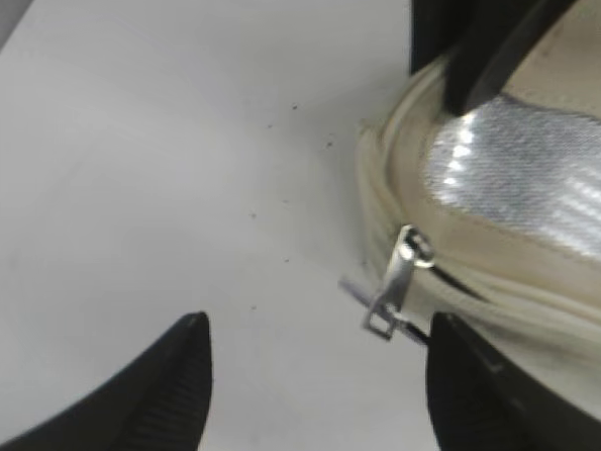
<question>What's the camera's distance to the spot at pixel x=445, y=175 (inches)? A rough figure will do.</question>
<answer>5</answer>
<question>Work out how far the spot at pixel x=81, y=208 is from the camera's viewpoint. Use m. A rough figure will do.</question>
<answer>0.28</answer>
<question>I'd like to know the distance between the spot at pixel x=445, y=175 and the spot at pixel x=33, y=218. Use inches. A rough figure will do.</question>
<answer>9</answer>
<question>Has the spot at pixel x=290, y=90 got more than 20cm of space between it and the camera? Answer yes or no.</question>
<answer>Yes</answer>
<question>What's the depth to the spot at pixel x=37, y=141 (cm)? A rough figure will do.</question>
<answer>29</answer>
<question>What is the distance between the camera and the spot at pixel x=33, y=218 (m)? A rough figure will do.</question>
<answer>0.28</answer>
